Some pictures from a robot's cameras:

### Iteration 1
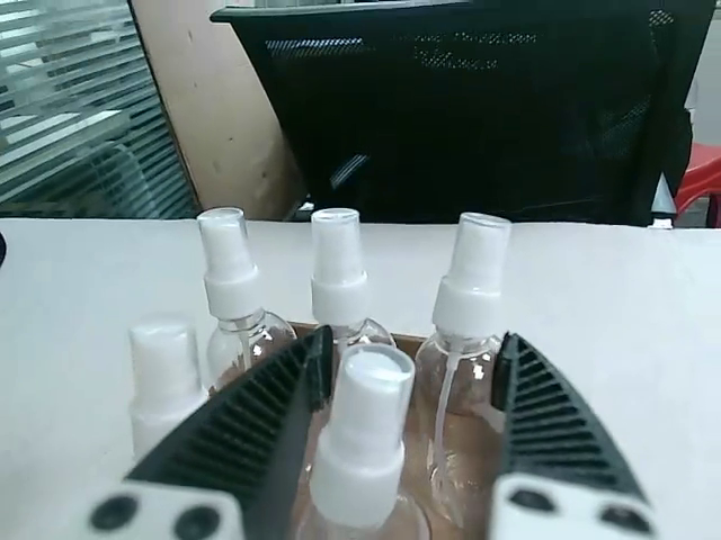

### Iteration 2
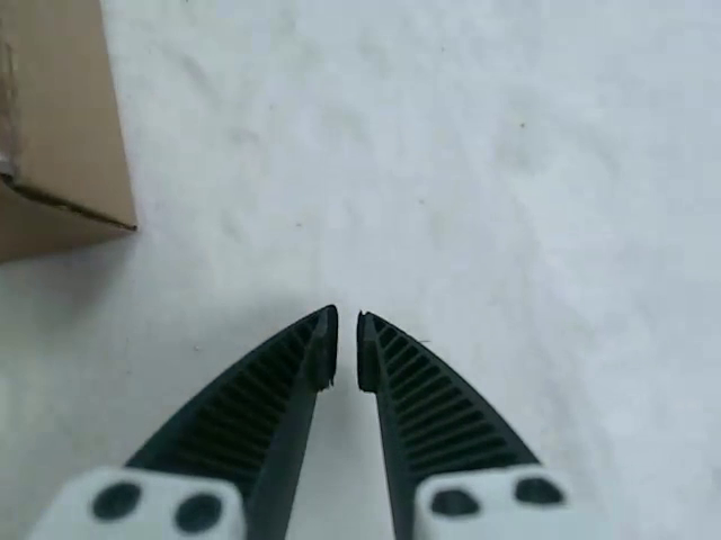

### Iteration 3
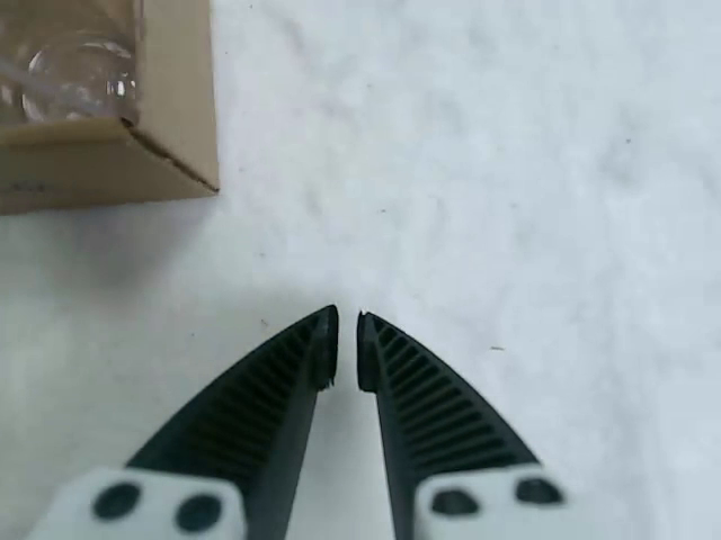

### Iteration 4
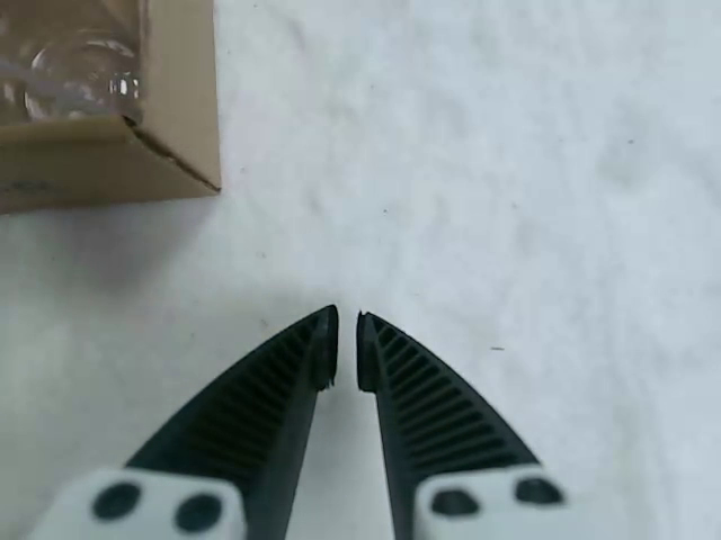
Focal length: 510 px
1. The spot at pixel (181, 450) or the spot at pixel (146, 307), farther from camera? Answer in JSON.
{"value": "spot at pixel (146, 307)"}
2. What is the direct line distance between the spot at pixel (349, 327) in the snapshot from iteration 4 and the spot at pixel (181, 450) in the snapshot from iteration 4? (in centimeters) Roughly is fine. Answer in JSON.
{"value_cm": 8}
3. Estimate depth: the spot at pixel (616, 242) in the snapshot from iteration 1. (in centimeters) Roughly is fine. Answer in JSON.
{"value_cm": 43}
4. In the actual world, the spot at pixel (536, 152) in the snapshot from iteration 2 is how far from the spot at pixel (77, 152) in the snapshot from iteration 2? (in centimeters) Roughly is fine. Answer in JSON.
{"value_cm": 13}
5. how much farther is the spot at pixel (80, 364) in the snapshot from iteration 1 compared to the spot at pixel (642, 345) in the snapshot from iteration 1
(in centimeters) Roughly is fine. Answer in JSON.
{"value_cm": 5}
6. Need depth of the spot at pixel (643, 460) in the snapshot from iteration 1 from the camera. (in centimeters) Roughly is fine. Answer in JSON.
{"value_cm": 26}
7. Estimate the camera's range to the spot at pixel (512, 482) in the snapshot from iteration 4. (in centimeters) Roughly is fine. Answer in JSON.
{"value_cm": 8}
